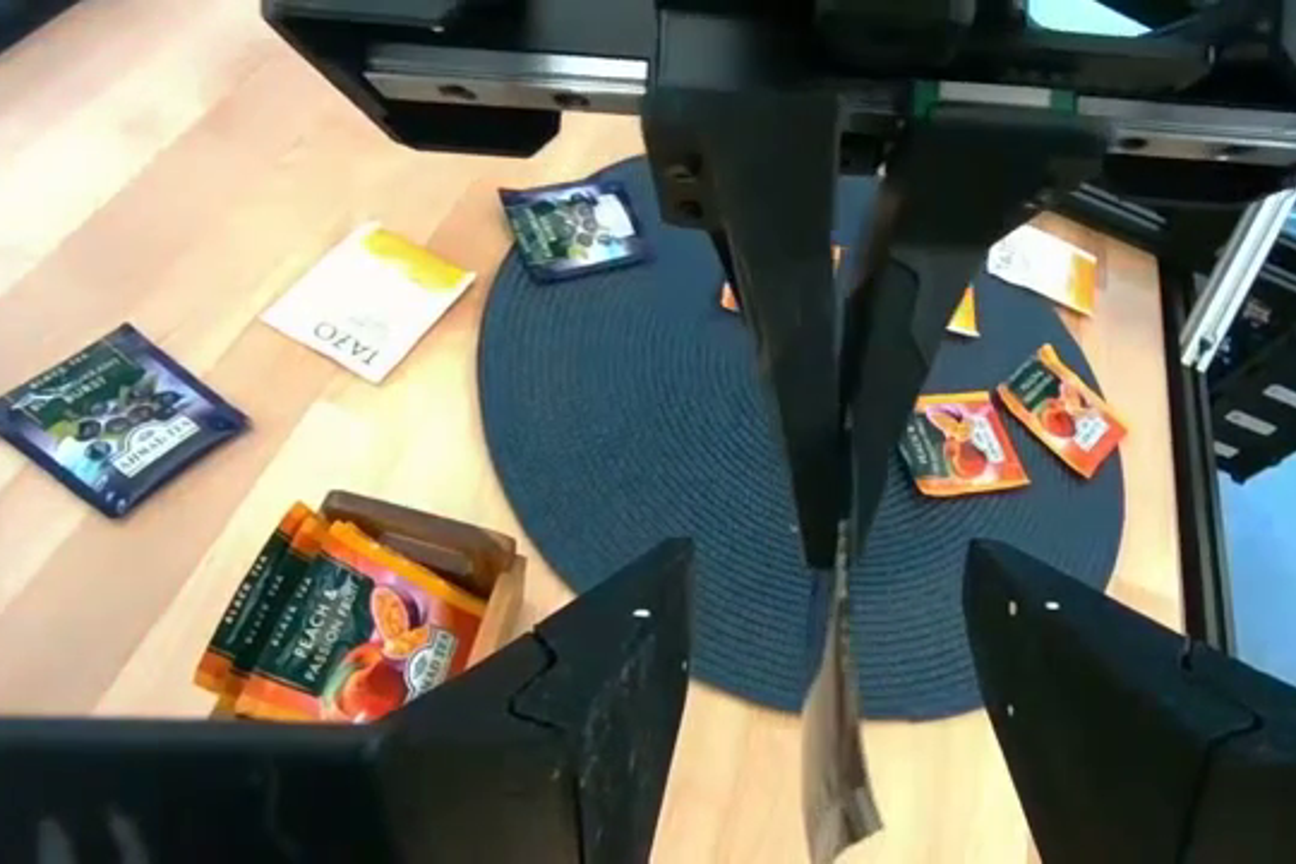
> 140 millimeters of clearance, enough for the red-orange Ahmad Tea peach sachet at (x=1052, y=399)? Write 1 for yes and 0 for no.
1
> What's the distance to the red-orange Ahmad Tea peach sachet at (x=1052, y=399) from the camera position? Tell me briefly.
Maybe 487 millimeters.
> How far back from the lens is the dark sachet at (x=114, y=418)? Tell me briefly.
It's roughly 329 millimeters from the lens.
